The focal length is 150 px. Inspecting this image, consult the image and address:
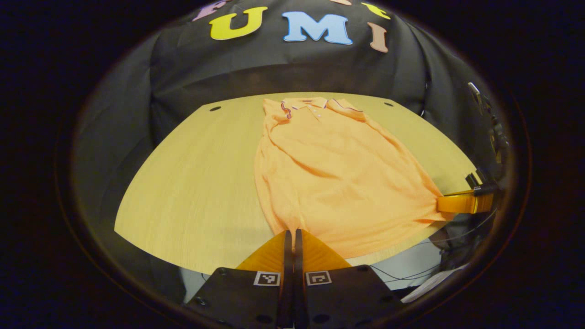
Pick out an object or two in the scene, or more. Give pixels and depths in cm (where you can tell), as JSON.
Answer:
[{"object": "yellow wooden table", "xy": [192, 183], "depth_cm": 23.4}, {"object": "floor", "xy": [402, 274]}, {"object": "orange polo shirt", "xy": [338, 173], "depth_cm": 23.1}]

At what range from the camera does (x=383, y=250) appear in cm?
12.9

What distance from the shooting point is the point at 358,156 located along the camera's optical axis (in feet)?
0.871

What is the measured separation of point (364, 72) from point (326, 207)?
0.863m

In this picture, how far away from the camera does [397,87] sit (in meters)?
0.609

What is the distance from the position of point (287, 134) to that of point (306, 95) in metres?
0.441

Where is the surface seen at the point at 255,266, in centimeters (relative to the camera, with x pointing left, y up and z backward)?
(2.4, -7.5, -7.4)

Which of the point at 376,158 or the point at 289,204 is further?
the point at 376,158

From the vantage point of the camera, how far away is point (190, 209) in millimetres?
189

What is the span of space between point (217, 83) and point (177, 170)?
0.672 meters

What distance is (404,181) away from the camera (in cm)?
20.8

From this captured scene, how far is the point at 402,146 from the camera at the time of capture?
279 millimetres

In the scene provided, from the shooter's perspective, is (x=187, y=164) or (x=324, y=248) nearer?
(x=324, y=248)

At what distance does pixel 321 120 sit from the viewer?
395mm

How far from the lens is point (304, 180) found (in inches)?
9.04

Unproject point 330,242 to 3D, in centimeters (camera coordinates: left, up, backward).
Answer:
(-4.5, -10.1, -14.9)

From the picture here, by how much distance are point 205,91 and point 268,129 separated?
2.188ft

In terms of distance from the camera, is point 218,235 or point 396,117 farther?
point 396,117
